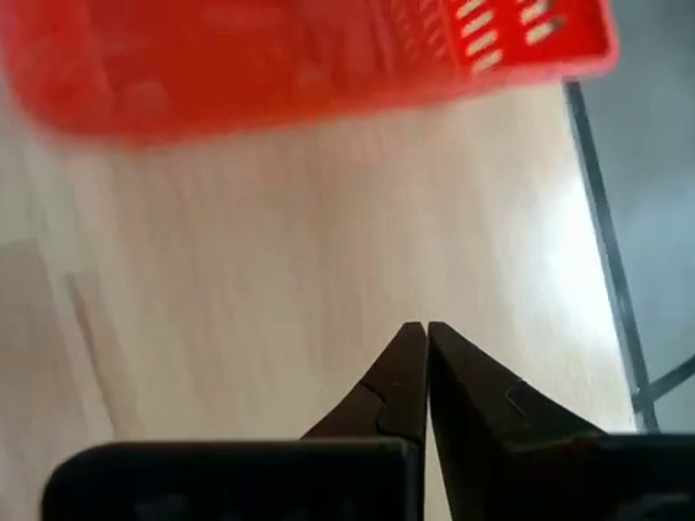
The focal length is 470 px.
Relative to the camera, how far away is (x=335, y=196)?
0.32 meters

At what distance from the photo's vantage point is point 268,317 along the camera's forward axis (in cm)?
29.4

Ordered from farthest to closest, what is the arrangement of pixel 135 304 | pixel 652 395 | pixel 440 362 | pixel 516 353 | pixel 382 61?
pixel 652 395 > pixel 516 353 > pixel 382 61 > pixel 135 304 > pixel 440 362

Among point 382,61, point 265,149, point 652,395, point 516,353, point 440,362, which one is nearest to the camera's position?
point 440,362

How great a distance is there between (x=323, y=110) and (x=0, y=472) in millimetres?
265

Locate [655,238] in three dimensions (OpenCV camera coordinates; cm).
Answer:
(115.0, -8.4, 165.8)

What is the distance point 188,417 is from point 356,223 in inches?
6.20

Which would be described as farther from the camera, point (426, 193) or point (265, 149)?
point (426, 193)

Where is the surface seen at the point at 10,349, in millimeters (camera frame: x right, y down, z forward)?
(-165, 44, 243)

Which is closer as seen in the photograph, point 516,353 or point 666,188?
point 516,353

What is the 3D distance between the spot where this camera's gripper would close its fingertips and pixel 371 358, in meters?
0.22

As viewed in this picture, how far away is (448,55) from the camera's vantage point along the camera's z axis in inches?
13.63

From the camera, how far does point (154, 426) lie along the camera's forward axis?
266mm

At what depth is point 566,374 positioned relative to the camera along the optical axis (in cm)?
39.6

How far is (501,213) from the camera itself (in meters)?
0.37

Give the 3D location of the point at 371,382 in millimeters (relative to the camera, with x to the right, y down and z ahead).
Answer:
(4, 19, 74)

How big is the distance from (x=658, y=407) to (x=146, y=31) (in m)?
1.90

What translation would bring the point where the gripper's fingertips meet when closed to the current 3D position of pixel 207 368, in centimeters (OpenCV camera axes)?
(-10.0, 4.4, 17.1)

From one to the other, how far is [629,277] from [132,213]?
1729 millimetres

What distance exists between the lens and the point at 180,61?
281 mm

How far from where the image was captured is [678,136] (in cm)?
175.5

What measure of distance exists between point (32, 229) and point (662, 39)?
224.0cm

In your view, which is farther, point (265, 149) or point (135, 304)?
point (265, 149)

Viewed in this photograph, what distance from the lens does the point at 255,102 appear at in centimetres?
29.7

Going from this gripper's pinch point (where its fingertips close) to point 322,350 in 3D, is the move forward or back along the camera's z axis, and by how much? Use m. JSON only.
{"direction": "forward", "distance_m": 0.199}

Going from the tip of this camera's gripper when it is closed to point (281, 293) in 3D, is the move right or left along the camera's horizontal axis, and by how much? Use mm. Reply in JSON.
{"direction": "left", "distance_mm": 60}

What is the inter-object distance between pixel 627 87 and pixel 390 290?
178.5 centimetres
